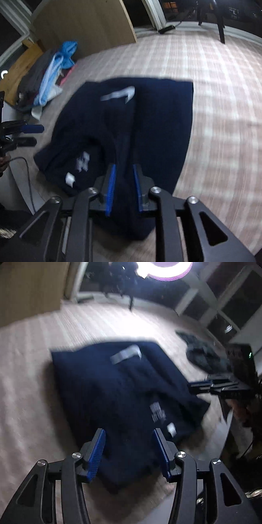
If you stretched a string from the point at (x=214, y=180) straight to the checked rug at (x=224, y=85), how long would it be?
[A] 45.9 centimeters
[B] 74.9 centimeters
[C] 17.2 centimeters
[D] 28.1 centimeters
C
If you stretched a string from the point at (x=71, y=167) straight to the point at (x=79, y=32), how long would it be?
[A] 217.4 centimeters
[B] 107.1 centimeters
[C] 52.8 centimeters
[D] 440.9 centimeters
C
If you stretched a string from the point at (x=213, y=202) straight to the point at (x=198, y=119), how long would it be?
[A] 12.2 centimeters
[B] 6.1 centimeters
A
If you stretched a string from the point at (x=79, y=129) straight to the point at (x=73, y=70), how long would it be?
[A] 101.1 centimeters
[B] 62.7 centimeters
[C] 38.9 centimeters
C
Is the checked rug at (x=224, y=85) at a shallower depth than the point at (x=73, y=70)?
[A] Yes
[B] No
A
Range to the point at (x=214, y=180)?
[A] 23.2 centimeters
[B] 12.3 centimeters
B
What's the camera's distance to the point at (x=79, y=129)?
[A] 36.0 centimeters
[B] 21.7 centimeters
B
